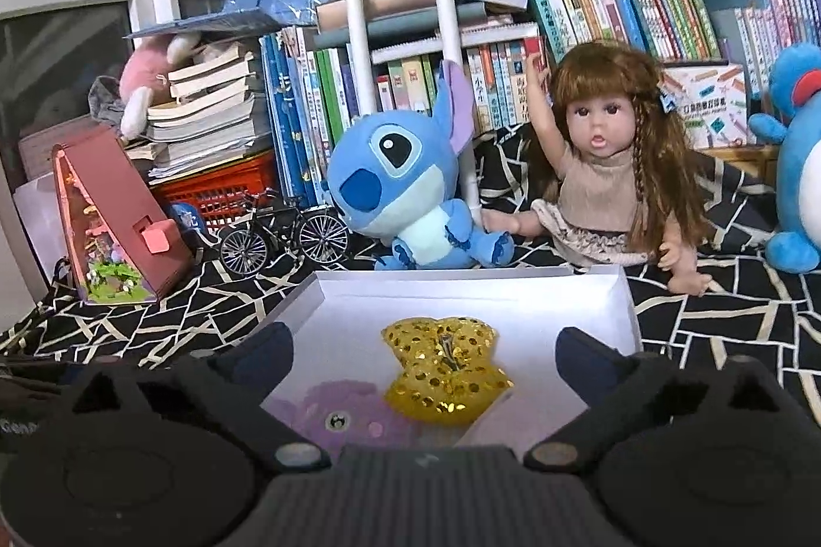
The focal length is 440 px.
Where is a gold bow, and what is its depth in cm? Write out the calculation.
Pixel: (446, 368)
Endpoints: (398, 373), (505, 371)
Span in the image = √((505 - 398)² + (373 - 371)²) = 107 px
True span ≈ 6.6 cm
Distance from the camera = focal length · true span / span in the image = 440 · 6.6 / 107 = 27.1 cm
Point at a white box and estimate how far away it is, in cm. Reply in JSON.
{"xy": [626, 312], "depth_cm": 30.9}
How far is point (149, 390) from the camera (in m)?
0.07
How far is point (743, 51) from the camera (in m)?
0.40
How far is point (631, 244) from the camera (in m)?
0.40
